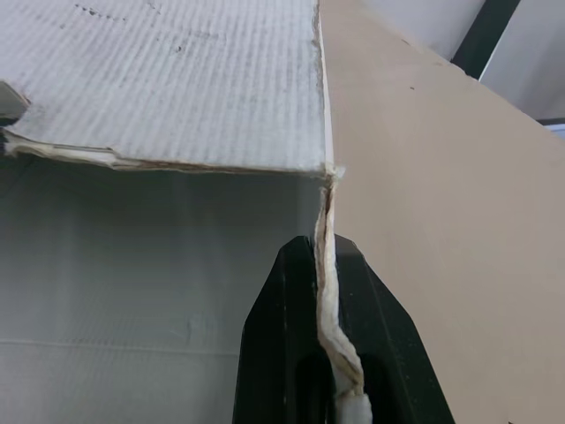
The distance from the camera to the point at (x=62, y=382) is 11 cm.
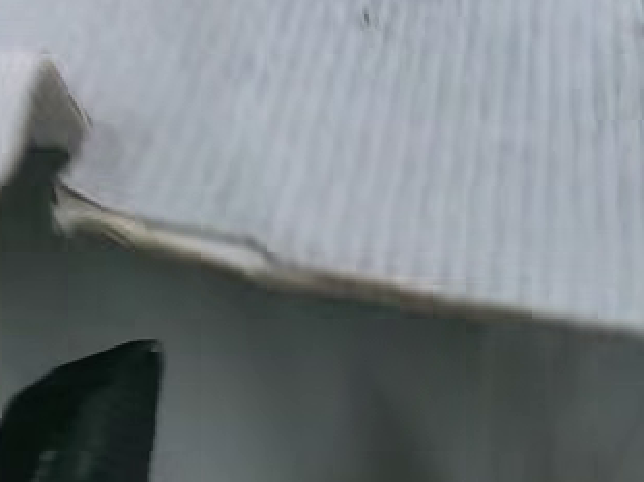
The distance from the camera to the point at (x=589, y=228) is 9 cm.
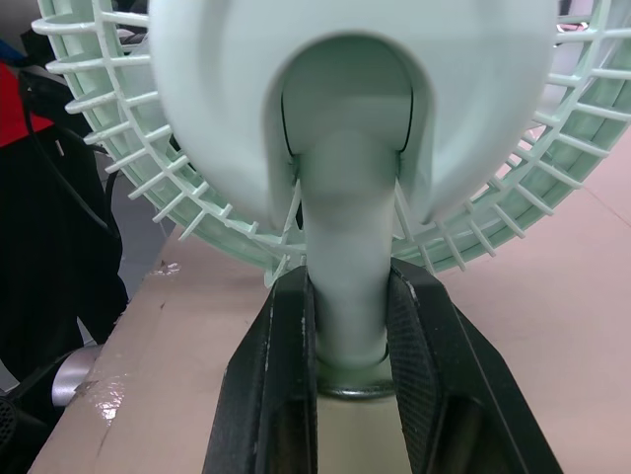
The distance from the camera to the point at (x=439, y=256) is 11 cm.
